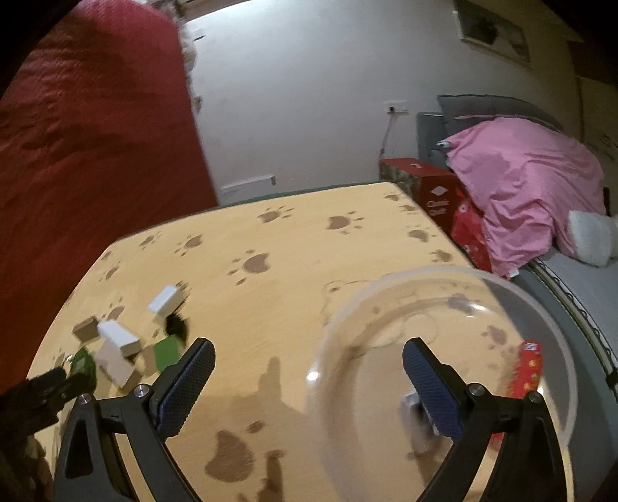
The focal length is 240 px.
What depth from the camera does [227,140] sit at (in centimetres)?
140.2

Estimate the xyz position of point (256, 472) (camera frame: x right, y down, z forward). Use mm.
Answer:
(-38, 142, 122)

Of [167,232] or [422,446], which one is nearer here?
[422,446]

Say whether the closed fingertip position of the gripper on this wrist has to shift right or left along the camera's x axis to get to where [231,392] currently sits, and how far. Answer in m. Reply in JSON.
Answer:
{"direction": "left", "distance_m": 0.068}

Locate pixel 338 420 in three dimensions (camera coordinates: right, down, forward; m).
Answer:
(0.021, 0.108, 0.149)

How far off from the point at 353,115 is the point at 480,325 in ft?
5.298

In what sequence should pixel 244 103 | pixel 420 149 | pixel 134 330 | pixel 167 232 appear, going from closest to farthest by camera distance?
pixel 134 330 → pixel 167 232 → pixel 244 103 → pixel 420 149

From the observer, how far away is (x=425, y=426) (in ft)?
0.429

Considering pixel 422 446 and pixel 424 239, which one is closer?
pixel 422 446

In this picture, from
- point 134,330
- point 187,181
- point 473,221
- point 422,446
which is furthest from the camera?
point 187,181

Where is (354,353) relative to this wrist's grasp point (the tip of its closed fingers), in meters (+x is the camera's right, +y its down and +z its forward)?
(0.036, 0.033, 0.063)

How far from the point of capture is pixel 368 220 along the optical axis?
0.361 metres

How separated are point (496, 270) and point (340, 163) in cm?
121.6

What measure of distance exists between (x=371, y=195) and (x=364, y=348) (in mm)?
328

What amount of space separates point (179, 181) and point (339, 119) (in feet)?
3.574

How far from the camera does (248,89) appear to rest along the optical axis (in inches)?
47.05

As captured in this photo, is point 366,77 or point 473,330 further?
point 366,77

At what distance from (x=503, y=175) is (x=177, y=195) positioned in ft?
5.189

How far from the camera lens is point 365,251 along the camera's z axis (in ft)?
0.981

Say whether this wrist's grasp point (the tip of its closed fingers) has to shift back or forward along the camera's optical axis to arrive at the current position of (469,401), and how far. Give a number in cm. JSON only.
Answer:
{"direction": "back", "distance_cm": 7.0}

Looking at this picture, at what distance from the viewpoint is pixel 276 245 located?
0.341m

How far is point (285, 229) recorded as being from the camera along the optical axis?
1.224ft

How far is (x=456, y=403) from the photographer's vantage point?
5.9cm

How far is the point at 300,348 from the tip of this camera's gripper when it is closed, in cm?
8.3

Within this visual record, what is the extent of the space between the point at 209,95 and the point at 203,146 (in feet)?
1.252

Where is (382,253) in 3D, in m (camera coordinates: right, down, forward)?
(0.092, -0.024, 0.292)

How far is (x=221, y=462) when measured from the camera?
0.127m
